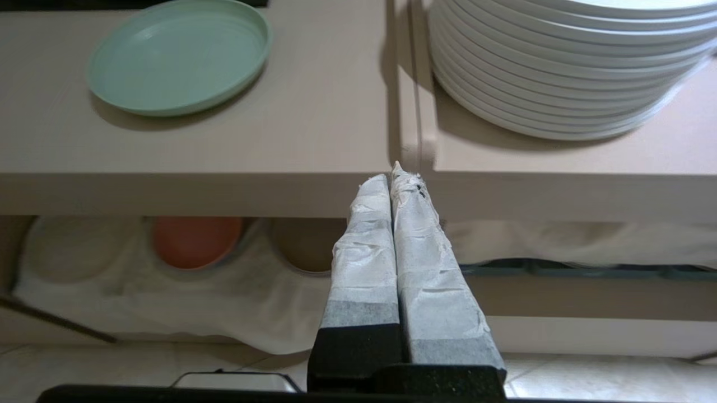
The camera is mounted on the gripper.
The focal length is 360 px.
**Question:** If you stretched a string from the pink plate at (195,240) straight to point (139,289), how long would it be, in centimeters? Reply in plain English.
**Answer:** As the crow flies, the pink plate at (195,240) to point (139,289) is 16.7 cm.

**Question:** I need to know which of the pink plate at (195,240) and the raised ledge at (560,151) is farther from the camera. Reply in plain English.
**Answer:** Out of the pink plate at (195,240) and the raised ledge at (560,151), the one further from the camera is the pink plate.

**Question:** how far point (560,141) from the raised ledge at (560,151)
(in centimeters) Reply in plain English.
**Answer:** The segment joining point (560,141) and the raised ledge at (560,151) has a length of 1.1 cm.

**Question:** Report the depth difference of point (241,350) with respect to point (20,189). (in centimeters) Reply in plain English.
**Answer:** The depth gap between point (20,189) and the farther point (241,350) is 76.4 cm.

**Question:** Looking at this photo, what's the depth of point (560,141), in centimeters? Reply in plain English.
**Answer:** Point (560,141) is at a depth of 31.4 cm.

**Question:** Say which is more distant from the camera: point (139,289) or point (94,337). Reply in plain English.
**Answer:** Seen from the camera, of point (139,289) and point (94,337) the further one is point (94,337).

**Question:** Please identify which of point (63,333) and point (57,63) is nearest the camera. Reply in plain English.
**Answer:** Of point (57,63) and point (63,333), the one nearer the lens is point (57,63).

